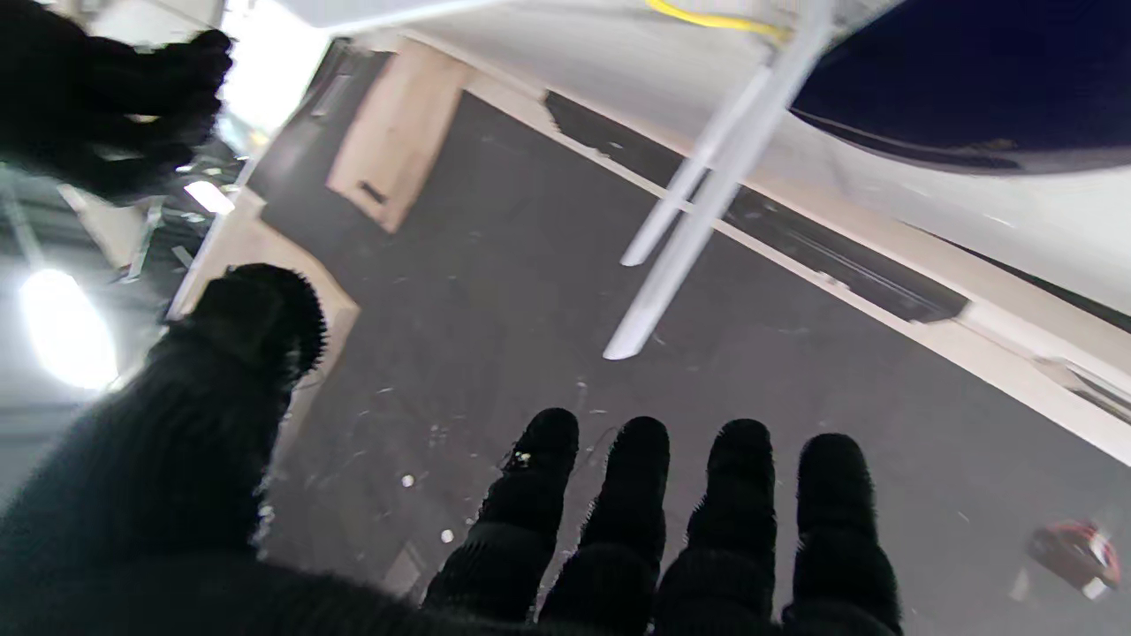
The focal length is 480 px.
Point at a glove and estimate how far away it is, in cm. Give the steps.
Location: (80, 80)
Edges: (89, 190), (114, 40)
Size in the image = √((114 − 89)² + (190 − 40)²) = 152 px
Real size ≈ 8.3 cm
Distance = focal length × real size ÷ size in the image = 480 × 8.3 ÷ 152 = 26.2 cm
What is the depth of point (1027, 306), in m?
0.451
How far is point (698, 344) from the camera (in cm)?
58.9
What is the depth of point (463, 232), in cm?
77.2
